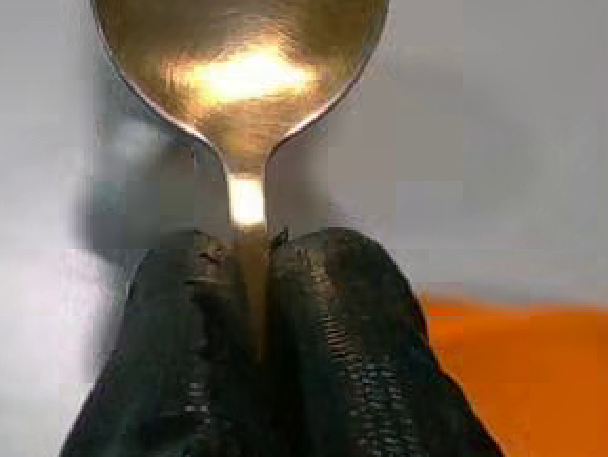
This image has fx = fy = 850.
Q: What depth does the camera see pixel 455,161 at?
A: 13.0 in
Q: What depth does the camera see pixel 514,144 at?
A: 13.5 in
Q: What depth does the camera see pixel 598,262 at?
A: 12.5 in
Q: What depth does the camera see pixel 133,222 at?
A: 11.0 in
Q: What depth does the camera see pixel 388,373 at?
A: 2.8 in
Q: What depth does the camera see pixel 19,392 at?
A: 9.6 in
